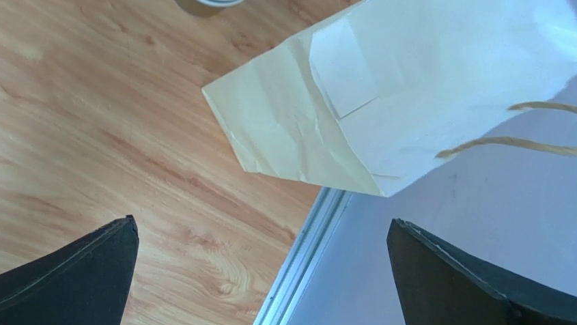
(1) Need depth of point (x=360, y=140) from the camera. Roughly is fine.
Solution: Roughly 26 centimeters.
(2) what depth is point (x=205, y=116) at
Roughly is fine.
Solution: Roughly 50 centimeters.
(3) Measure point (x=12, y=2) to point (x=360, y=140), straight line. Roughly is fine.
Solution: Roughly 38 centimeters.
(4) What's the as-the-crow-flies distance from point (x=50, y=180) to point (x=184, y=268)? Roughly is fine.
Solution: Roughly 17 centimeters.
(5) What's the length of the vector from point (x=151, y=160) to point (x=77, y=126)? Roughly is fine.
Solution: Roughly 8 centimeters.
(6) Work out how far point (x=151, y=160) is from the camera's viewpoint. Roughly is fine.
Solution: Roughly 48 centimeters.
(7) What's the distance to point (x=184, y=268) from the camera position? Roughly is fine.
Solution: Roughly 49 centimeters.
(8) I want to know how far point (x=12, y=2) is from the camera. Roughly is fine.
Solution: Roughly 42 centimeters.
